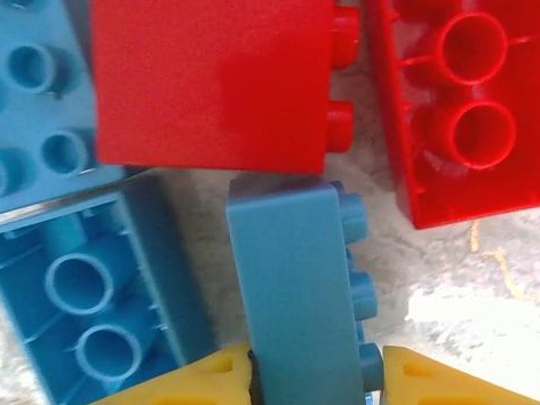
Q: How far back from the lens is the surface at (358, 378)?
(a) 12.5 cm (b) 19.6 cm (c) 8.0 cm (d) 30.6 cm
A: (c) 8.0 cm
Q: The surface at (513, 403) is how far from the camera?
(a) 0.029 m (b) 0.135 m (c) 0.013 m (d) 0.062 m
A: (d) 0.062 m
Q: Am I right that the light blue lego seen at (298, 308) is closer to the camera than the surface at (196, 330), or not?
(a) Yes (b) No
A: (a) Yes
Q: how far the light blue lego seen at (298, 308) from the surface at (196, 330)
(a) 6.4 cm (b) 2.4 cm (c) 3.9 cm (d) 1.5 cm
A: (c) 3.9 cm
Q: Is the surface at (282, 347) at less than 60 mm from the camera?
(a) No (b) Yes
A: (a) No
